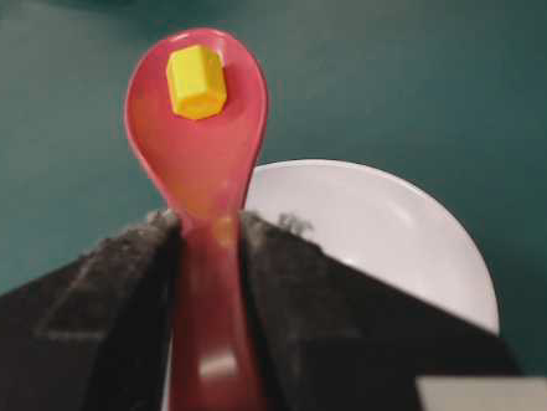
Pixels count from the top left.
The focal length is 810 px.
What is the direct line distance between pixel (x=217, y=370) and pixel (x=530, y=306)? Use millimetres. 231 millimetres
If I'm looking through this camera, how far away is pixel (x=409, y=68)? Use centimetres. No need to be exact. 45 centimetres
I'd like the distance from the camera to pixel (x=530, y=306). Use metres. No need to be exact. 0.34 metres
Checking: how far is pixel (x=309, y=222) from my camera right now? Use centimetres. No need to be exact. 35 centimetres
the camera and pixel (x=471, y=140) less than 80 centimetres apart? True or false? true
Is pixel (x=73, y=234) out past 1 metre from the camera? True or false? false
